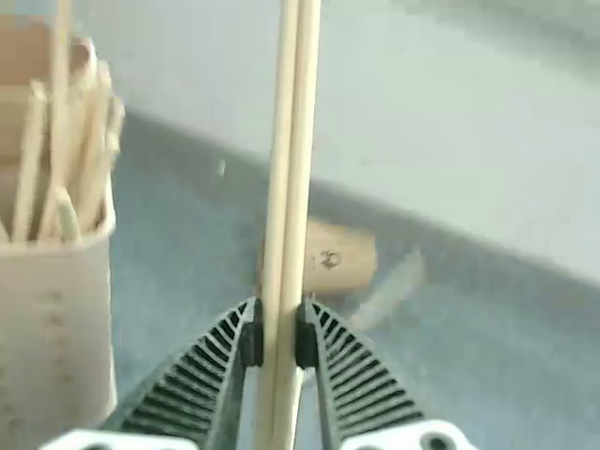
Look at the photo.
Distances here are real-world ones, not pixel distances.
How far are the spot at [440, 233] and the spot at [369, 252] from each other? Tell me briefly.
I get 12.9 cm.

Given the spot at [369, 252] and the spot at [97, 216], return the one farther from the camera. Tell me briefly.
The spot at [369, 252] is deeper.

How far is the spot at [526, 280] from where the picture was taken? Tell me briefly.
I'd say 49.1 cm.

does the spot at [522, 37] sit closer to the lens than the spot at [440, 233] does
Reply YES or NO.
YES

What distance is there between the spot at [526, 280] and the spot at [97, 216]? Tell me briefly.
Just about 46.4 cm.

